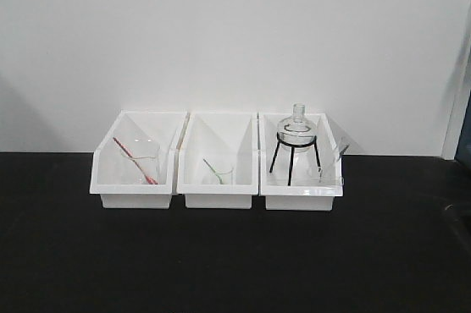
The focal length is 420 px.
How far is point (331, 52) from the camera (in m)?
0.904
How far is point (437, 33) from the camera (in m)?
0.893
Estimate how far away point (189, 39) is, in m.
0.902
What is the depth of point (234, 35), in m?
0.898
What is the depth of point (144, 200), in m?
0.814
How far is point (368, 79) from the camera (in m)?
0.933
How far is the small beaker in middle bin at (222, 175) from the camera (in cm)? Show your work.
Edge pixels: (208, 175), (235, 175)
Physical span ≈ 5.8 cm
Span in the image = 235 − 208 = 27 px
Distance from the camera = focal length × physical span / span in the image = 420 × 5.8 / 27 = 90.2 cm
